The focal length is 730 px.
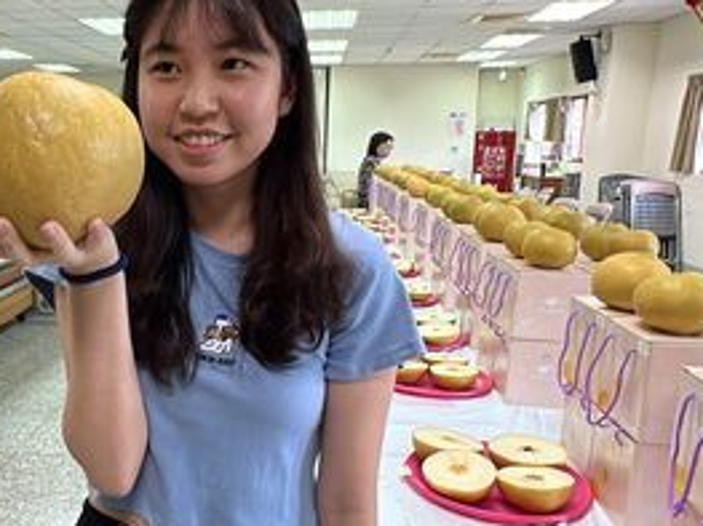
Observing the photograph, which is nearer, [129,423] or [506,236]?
[129,423]

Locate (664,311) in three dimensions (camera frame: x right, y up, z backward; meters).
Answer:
(0.52, -0.09, -1.46)

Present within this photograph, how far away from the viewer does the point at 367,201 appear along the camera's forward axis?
724 centimetres

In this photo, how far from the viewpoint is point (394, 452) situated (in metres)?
1.78

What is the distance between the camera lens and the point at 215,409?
0.83 m

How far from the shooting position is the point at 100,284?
0.66m

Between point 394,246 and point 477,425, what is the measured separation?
284cm

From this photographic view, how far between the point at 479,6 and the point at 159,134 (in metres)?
8.42

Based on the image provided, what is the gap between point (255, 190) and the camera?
2.92 feet

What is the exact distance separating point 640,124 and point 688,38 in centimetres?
136

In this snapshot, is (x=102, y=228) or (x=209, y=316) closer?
(x=102, y=228)

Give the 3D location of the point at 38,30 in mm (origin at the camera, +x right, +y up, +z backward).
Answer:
(-4059, 3061, -8964)

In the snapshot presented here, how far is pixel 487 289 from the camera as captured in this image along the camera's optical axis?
7.66 feet

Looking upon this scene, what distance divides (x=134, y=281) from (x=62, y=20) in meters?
8.64

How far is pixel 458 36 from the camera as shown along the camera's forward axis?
1100 centimetres

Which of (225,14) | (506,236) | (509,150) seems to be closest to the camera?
(225,14)

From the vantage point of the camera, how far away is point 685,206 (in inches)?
380

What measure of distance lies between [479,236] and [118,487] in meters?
1.95

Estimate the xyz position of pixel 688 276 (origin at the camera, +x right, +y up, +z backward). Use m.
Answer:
(0.58, -0.03, -1.50)

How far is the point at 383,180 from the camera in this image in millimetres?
6014

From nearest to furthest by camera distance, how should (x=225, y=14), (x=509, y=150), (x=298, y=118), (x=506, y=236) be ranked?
(x=225, y=14)
(x=298, y=118)
(x=506, y=236)
(x=509, y=150)

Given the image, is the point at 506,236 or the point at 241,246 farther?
the point at 506,236

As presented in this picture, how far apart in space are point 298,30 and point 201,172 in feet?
0.64
